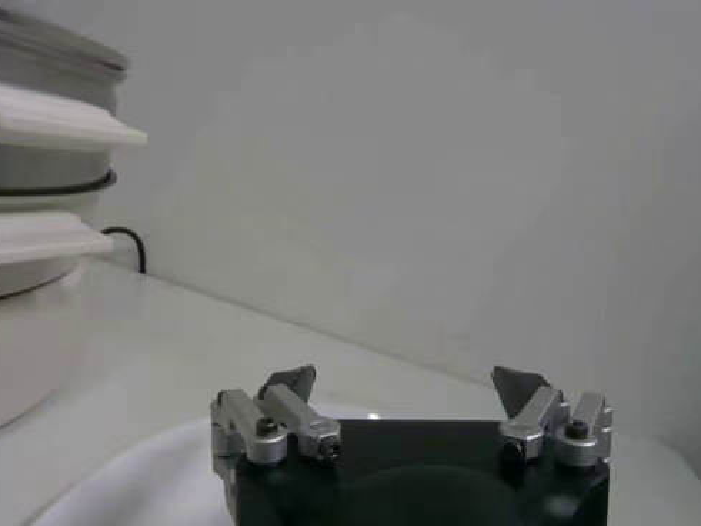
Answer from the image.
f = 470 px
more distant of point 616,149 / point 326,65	Point 326,65.
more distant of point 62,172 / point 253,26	Point 253,26.
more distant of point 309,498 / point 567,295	Point 567,295.
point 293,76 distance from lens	51.1 centimetres.
